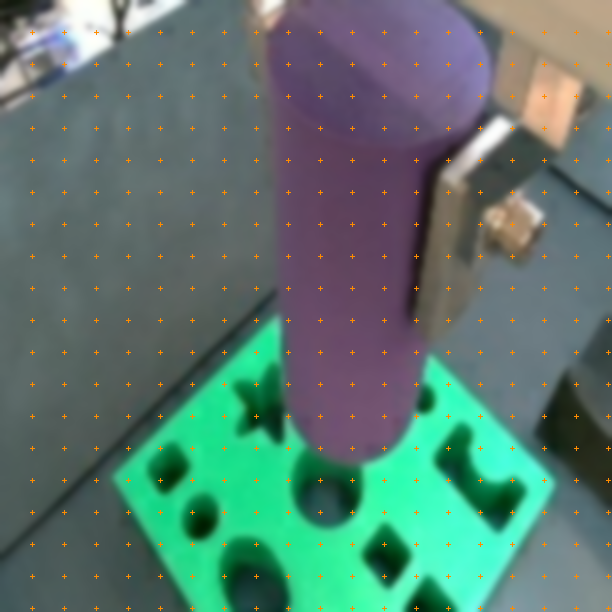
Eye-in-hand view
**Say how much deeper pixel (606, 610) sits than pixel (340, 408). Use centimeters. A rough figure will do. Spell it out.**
twenty-two centimetres

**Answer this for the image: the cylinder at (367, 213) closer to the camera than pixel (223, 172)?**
yes

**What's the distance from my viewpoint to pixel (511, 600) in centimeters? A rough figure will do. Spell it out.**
thirty-eight centimetres

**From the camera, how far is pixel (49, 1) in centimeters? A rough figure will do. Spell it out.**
sixty-five centimetres

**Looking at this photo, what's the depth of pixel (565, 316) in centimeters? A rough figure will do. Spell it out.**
fifty centimetres

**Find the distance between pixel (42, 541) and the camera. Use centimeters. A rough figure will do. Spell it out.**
forty-one centimetres

